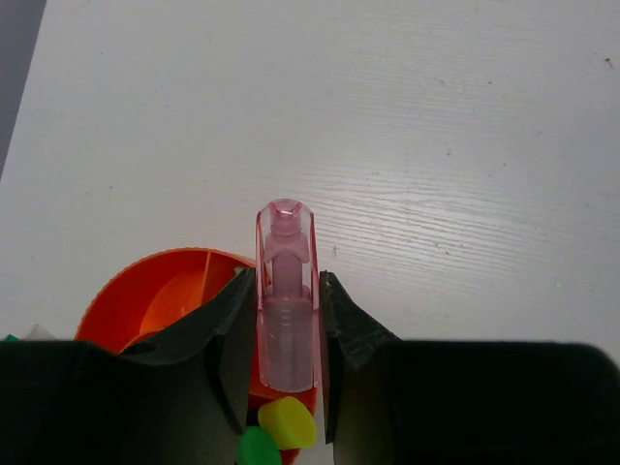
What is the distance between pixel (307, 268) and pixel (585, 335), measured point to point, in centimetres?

25.1 centimetres

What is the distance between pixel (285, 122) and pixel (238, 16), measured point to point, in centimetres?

11.2 centimetres

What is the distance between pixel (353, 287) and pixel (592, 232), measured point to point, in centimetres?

18.3 centimetres

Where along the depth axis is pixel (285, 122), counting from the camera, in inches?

12.8 inches

